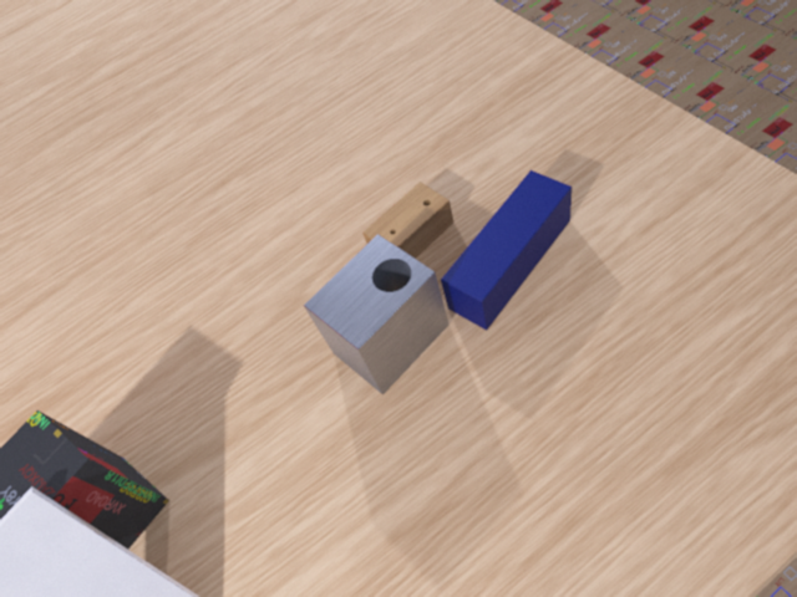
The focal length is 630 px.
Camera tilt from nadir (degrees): 34
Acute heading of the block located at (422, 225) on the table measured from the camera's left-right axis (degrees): 44
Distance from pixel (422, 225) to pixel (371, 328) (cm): 12.2
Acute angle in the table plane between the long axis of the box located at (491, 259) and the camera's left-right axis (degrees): 52
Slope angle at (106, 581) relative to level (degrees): 51
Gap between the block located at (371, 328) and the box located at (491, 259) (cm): 0.9
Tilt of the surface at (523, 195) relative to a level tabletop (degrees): 0
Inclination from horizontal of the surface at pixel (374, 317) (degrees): 0
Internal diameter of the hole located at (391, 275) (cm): 2.6
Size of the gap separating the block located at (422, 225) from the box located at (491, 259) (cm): 4.4
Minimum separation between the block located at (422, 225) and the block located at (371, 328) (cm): 1.4
